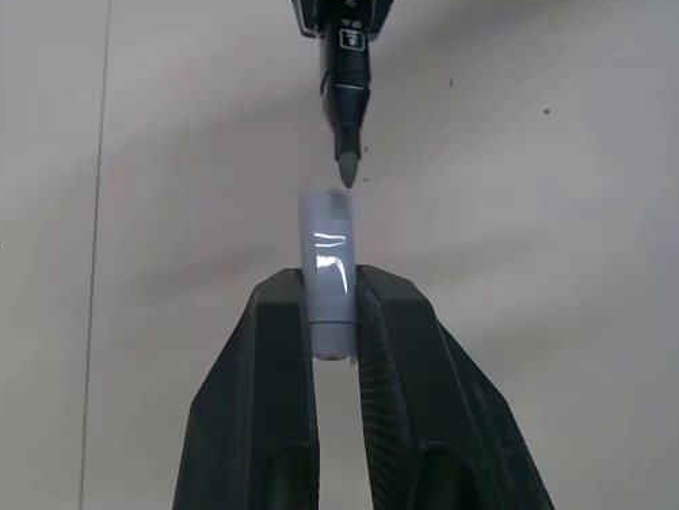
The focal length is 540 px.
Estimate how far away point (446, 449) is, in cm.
5.9
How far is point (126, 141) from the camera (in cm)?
28.8
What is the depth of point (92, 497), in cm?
20.3
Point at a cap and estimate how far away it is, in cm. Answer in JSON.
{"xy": [331, 261], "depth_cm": 9.4}
